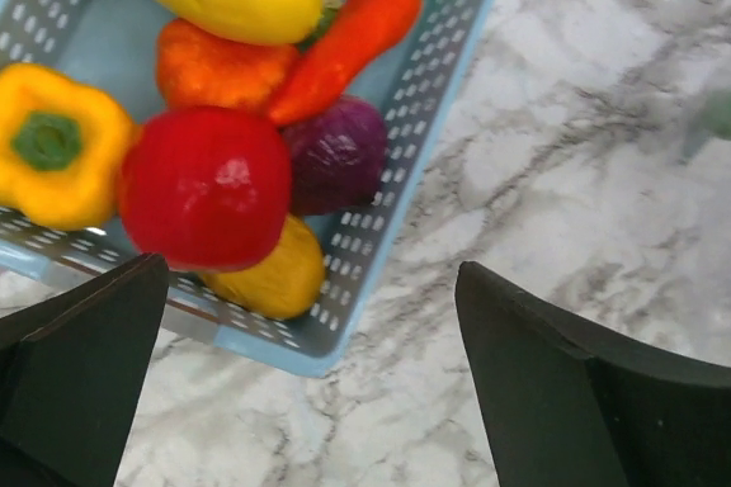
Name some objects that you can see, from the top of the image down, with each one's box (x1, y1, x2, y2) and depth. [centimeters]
orange carrot: [156, 19, 298, 113], 24.9 cm
purple onion: [283, 95, 387, 216], 25.9 cm
red tomato: [118, 107, 291, 271], 19.6 cm
yellow bell pepper: [199, 214, 325, 320], 27.3 cm

